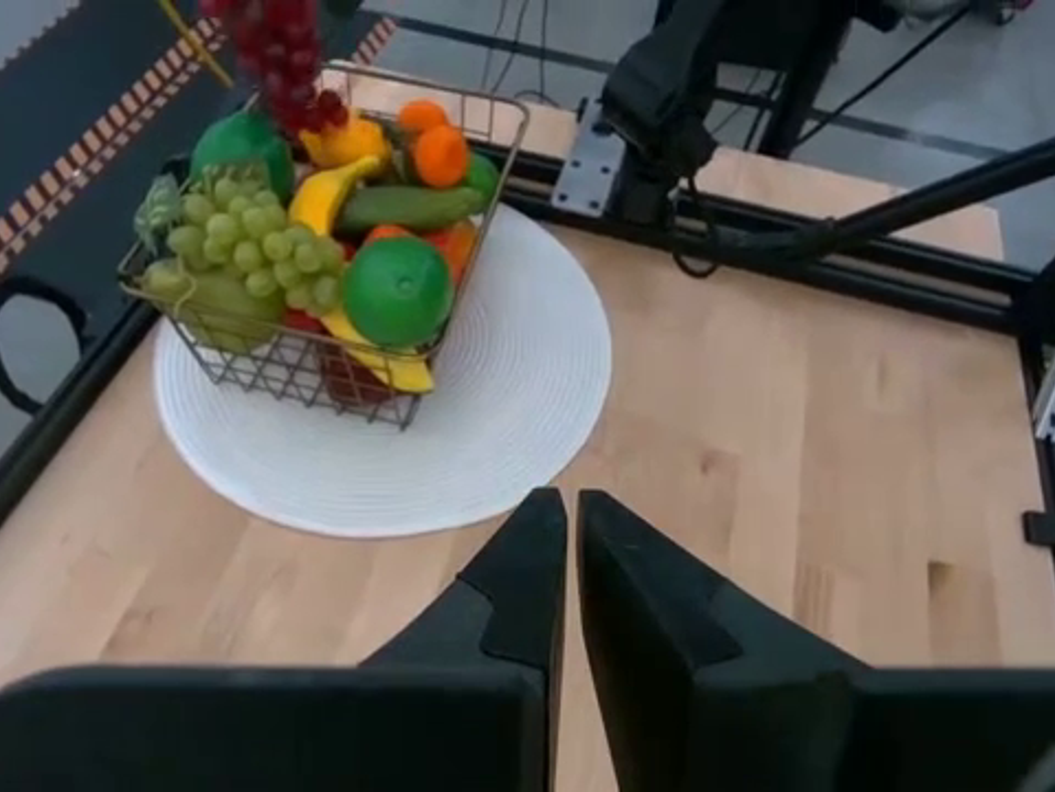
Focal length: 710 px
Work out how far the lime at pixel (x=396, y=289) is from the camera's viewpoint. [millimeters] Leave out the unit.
407
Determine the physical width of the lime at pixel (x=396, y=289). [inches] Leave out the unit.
2.5
